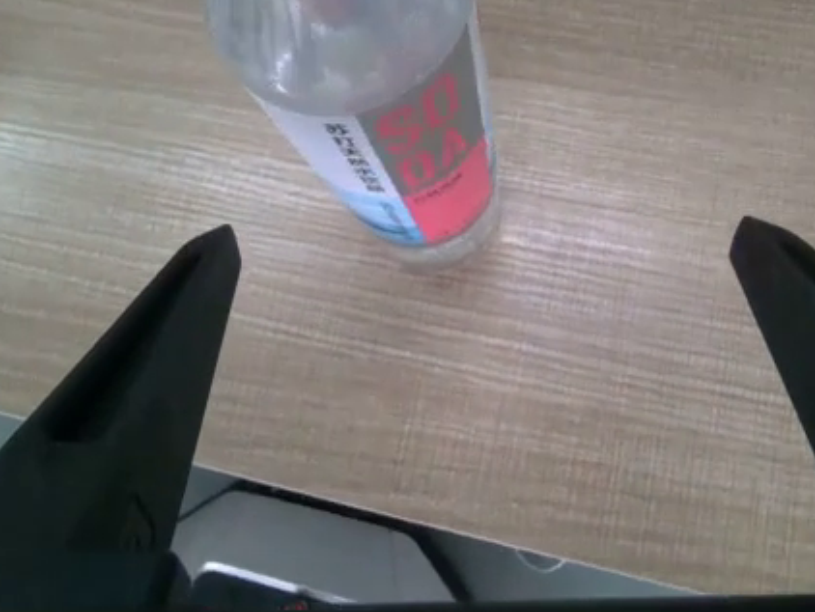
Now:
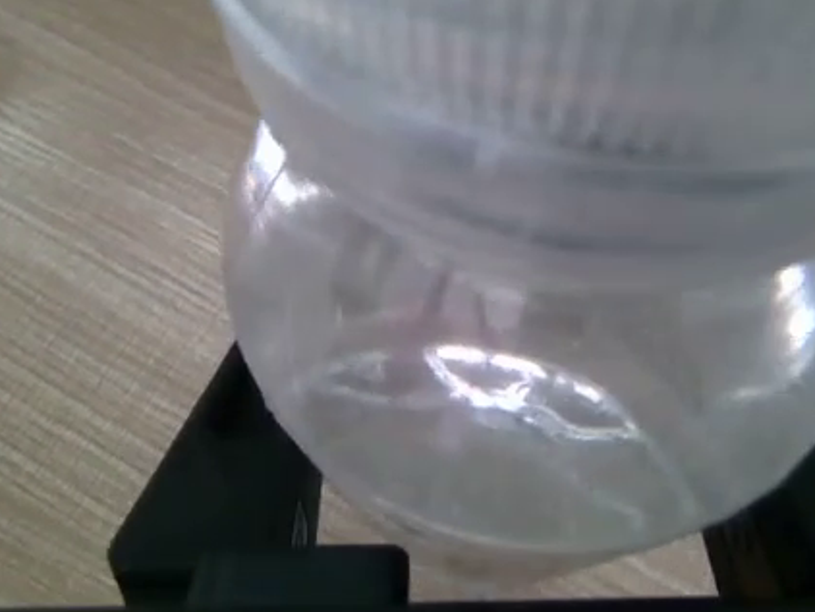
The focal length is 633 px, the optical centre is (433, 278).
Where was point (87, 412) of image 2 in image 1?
[152, 247]
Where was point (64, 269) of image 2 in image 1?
[102, 163]
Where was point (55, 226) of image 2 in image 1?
[84, 137]
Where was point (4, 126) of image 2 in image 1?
[21, 78]
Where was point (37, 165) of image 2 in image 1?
[55, 98]
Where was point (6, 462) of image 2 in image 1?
[112, 292]
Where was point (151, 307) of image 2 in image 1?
[170, 169]
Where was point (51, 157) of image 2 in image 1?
[62, 90]
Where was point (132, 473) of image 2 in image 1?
hidden
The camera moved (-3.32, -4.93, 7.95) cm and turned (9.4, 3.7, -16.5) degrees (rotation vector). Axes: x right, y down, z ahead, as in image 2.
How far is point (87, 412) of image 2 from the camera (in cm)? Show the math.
Match in image 1: (152, 247)
Lens distortion: small
Corrected for the turn = (152, 247) rotated by (-9.4, -3.7, 16.5) degrees = (110, 264)
Shift in y = 264 − 412 = -148 px
Pixels from centre = 264 − 278 = -14 px
Depth = (focal length × move down − pixels from centre × move ahead) / shift = (633 × (-4.93) − (-14) × 7.95) / (-148) = (-3120.69 − (-111.3)) / (-148) = -3009.39 / (-148) = 20.3 cm
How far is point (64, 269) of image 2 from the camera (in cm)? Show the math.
Match in image 1: (102, 163)
Lens distortion: small
Corrected for the turn = (102, 163) rotated by (-9.4, -3.7, 16.5) degrees = (91, 169)
Shift in y = 169 − 269 = -100 px
Pixels from centre = 169 − 278 = -109 px
Depth = (focal length × move down − pixels from centre × move ahead) / shift = (633 × (-4.93) − (-109) × 7.95) / (-100) = (-3120.69 − (-866.55)) / (-100) = -2254.14 / (-100) = 22.5 cm
